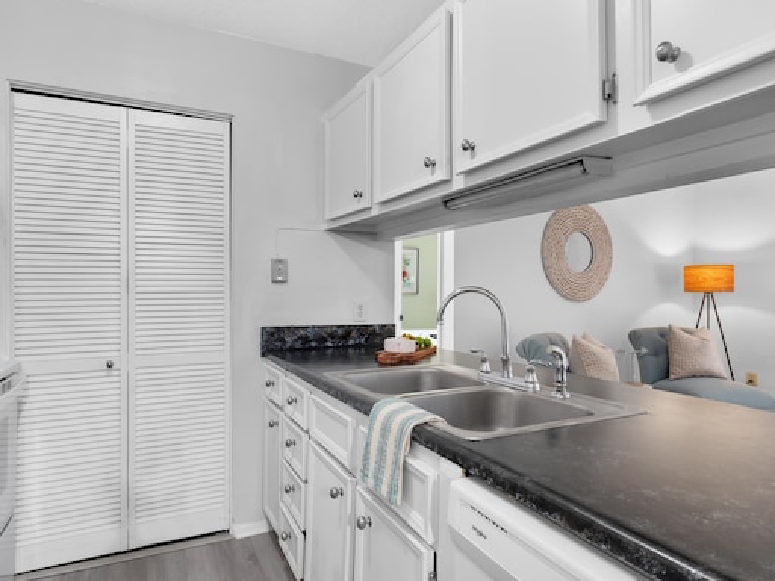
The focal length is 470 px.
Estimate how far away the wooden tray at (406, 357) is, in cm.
202.1
